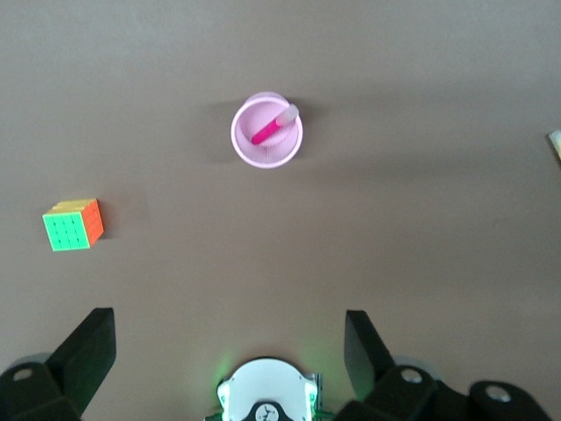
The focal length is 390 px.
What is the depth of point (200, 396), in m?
0.759
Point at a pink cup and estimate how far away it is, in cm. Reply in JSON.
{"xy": [279, 144], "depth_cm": 57.5}
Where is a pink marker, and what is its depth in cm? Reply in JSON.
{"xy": [288, 115], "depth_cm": 48.2}
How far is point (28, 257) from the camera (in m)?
0.666
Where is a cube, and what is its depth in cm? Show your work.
Location: (73, 223)
Endpoints: (68, 200), (78, 249)
Size in pixels = √((78 - 68)² + (249 - 200)²) = 50 px
True size ≈ 8.1 cm
Depth = focal length × true size / size in pixels = 390 × 8.1 / 50 = 63.2 cm
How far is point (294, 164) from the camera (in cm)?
60.4
